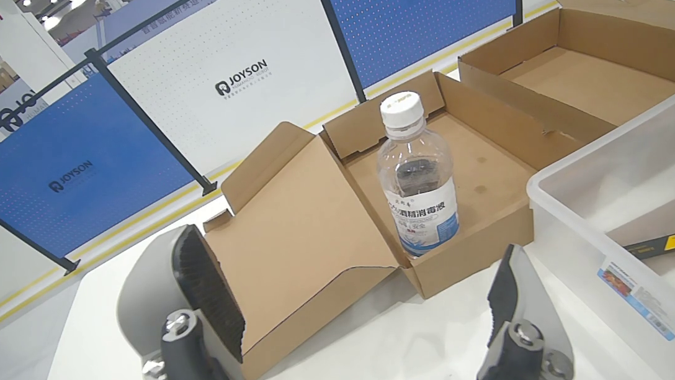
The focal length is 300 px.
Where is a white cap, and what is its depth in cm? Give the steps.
Position in the image: (402, 110)
Edges: (382, 119), (422, 106)
Size in pixels = √((422 - 382)² + (119 - 106)²) = 42 px
True size ≈ 3.0 cm
Depth = focal length · true size / size in pixels = 300 · 3.0 / 42 = 21.4 cm
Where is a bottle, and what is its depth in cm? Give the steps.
Position in the image: (413, 162)
Edges: (381, 183), (452, 159)
Size in pixels = √((452 - 381)² + (183 - 159)²) = 75 px
True size ≈ 6.1 cm
Depth = focal length · true size / size in pixels = 300 · 6.1 / 75 = 24.4 cm
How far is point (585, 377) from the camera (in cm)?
22.1
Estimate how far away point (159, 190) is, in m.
2.43
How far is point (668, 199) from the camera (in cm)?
28.0
